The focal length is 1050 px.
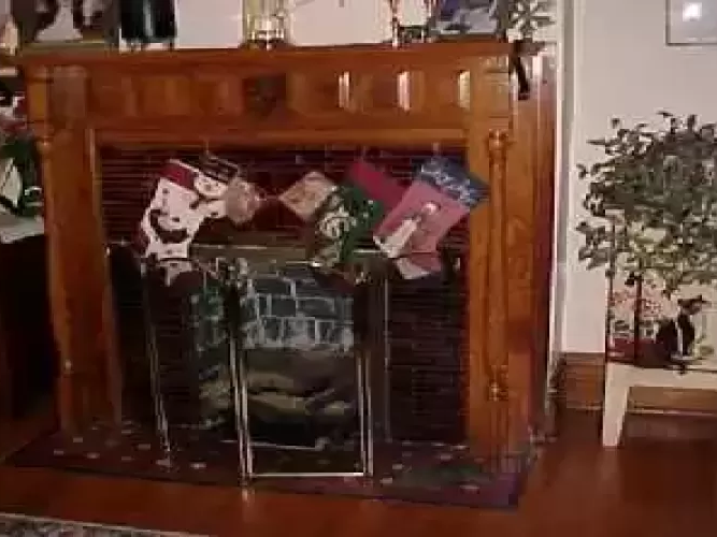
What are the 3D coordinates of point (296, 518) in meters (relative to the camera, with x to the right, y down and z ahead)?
(-0.15, 0.60, 2.53)

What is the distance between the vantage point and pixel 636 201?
2.76 meters

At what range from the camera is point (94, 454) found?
2.92m

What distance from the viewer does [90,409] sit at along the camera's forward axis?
3154 millimetres

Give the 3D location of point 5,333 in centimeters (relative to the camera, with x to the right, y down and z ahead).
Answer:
(-107, 20, 317)

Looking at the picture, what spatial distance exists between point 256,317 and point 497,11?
1.04 meters

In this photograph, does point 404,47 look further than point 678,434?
No

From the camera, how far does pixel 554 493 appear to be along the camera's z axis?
2649 mm

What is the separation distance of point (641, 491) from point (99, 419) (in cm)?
159

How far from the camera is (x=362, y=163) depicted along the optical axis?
2767 millimetres

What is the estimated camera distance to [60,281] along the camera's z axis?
305 cm

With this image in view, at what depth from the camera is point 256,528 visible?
248cm

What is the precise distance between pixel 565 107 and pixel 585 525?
1.17m

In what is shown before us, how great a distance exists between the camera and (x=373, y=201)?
275cm

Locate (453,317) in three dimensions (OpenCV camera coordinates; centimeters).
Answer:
(25, 13, 283)

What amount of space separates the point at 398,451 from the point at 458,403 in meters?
0.21

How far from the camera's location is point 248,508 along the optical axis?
102 inches

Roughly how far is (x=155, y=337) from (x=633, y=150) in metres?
1.39

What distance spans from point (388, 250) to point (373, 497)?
628 millimetres
